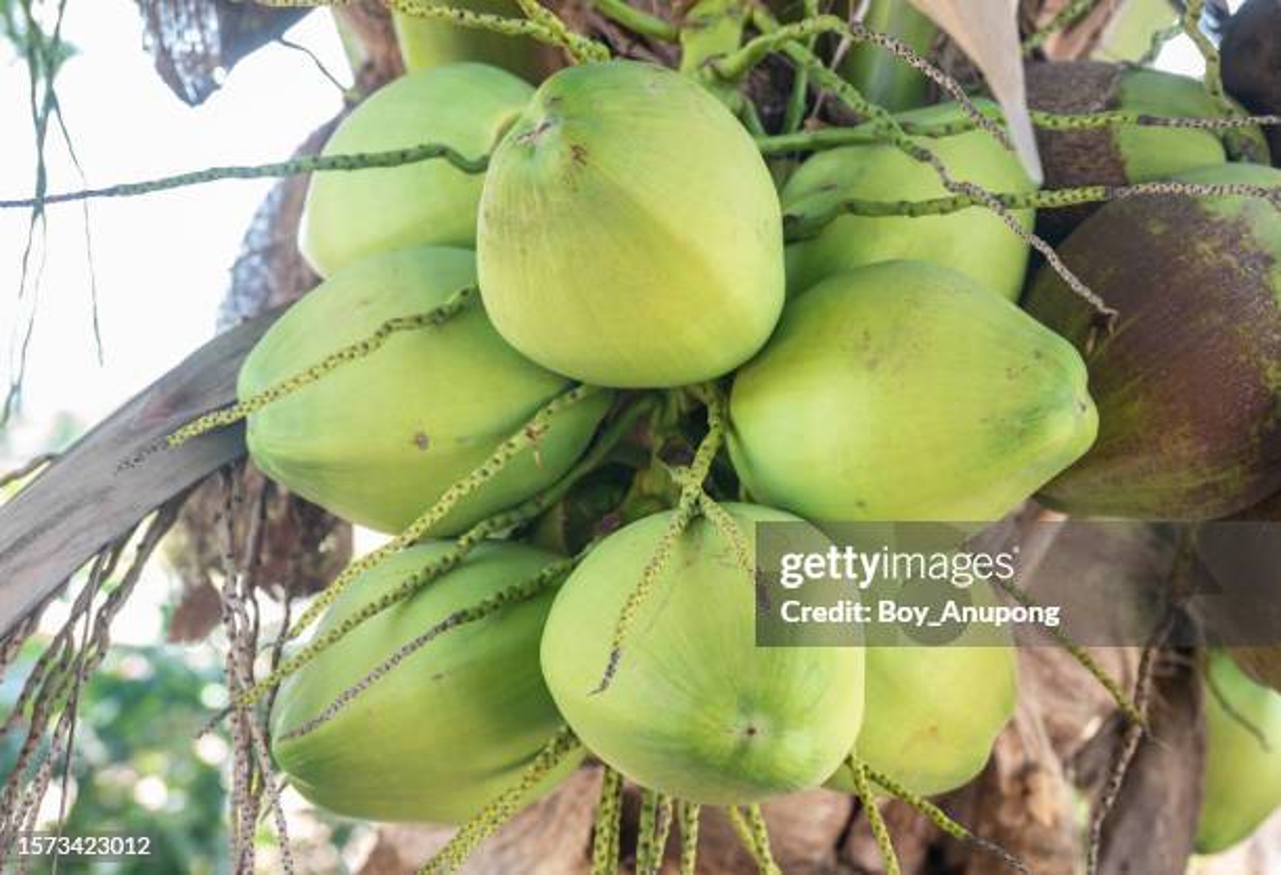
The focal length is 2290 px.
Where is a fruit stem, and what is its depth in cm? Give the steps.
Location: (924, 153)
Opposite edges: (756, 11), (1112, 312)
Size in the image = √((1112 - 756)² + (312 - 11)²) = 466 px
True size ≈ 25.9 cm
Depth = focal length · true size / size in the image = 2290 · 25.9 / 466 = 127.3 cm
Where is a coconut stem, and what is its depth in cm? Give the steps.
Location: (448, 557)
Opposite edges: (214, 721), (649, 411)
Size in the image = √((649 - 214)² + (721 - 411)²) = 534 px
True size ≈ 31.1 cm
Depth = focal length · true size / size in the image = 2290 · 31.1 / 534 = 133.4 cm
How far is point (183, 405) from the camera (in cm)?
147.7
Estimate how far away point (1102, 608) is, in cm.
164.8
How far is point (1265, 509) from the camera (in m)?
1.413
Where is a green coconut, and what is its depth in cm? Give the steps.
Location: (407, 398)
Opposite edges: (248, 365), (591, 436)
Size in the image = √((591 - 248)² + (436 - 365)²) = 350 px
True size ≈ 20.1 cm
Depth = focal length · true size / size in the image = 2290 · 20.1 / 350 = 131.5 cm
